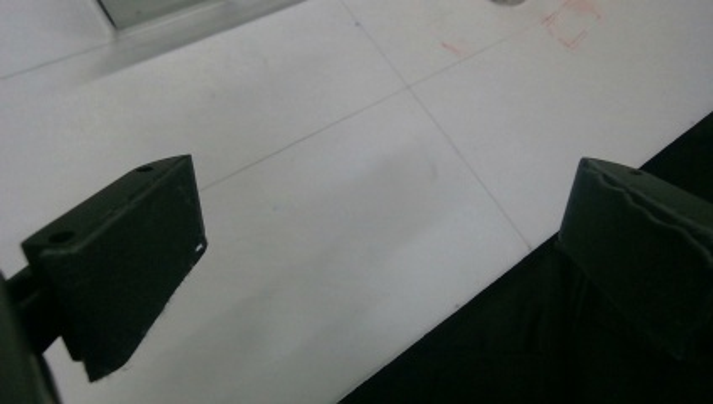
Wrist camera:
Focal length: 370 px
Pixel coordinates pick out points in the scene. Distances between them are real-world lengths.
**Question:** Checking: how far is the spot at (338, 335) from the spot at (202, 281)? Tell me briefly.
**Answer:** Best guess: 6 cm.

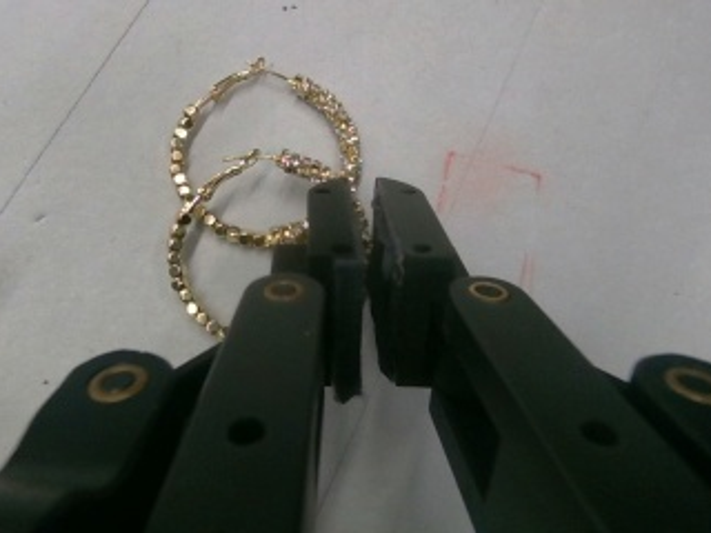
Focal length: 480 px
**Question:** Checking: how far is the spot at (483, 505) from the spot at (487, 61)? Tell me briefly.
**Answer:** Best guess: 11 cm.

